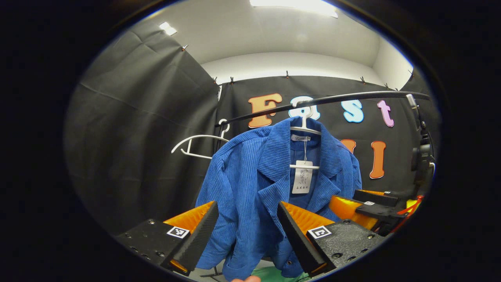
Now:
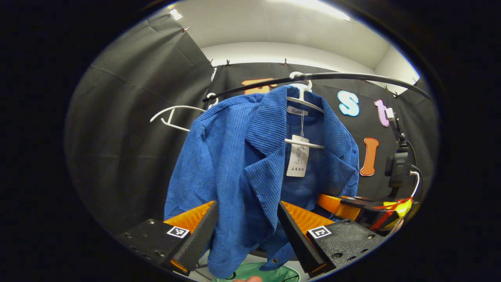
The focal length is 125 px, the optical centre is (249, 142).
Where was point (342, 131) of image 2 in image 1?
[335, 155]
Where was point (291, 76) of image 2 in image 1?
[293, 103]
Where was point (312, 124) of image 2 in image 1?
[314, 148]
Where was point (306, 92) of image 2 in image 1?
[308, 119]
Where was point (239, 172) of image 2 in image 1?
[254, 195]
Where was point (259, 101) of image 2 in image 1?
[267, 135]
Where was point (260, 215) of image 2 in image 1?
[272, 226]
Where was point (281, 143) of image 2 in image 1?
[286, 171]
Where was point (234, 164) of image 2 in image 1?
[250, 190]
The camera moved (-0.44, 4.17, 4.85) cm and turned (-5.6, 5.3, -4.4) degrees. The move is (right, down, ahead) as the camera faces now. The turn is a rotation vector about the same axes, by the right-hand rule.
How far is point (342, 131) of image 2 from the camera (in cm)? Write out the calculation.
In image 1: (335, 155)
Lens distortion: too large to triangulate
Depth ~ 17.2 cm
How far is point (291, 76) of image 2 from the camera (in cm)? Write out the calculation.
In image 1: (293, 103)
Lens distortion: too large to triangulate
Depth ~ 23.9 cm
